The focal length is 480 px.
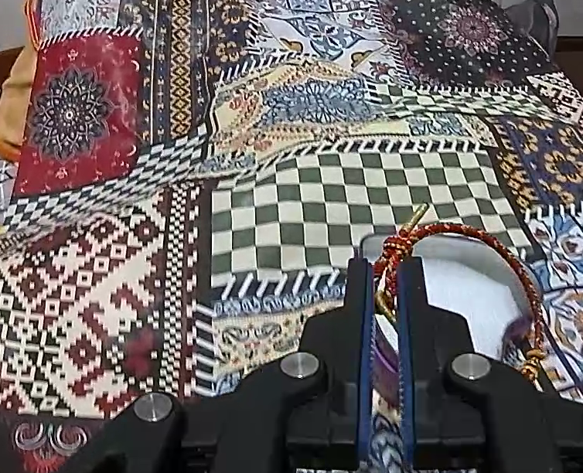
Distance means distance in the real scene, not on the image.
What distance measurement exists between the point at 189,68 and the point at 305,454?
55.2 cm

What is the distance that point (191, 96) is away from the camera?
0.539 metres

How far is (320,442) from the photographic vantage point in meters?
0.073

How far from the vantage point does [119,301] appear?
26.4cm

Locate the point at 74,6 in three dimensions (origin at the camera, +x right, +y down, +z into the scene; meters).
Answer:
(-0.301, -0.280, 0.527)

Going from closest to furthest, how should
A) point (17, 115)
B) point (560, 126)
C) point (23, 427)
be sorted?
point (23, 427) → point (560, 126) → point (17, 115)

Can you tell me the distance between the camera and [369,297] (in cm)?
10.7

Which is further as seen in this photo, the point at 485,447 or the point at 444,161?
the point at 444,161

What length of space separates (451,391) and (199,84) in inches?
20.81

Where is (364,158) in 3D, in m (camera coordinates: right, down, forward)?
(0.051, -0.055, 0.326)

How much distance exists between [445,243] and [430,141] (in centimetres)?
12.1

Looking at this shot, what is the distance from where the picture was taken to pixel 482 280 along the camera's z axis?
0.786 ft

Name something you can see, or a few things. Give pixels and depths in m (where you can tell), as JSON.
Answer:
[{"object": "bed", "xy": [356, 189], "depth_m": 0.309}, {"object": "bangle", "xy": [468, 255]}, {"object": "quilt", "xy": [93, 297], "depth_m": 0.263}]

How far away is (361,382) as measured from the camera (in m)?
0.083

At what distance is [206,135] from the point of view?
0.482 meters

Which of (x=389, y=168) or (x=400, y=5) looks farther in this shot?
(x=400, y=5)

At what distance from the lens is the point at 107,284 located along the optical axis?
0.269 m

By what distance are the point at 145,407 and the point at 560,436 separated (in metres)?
0.069
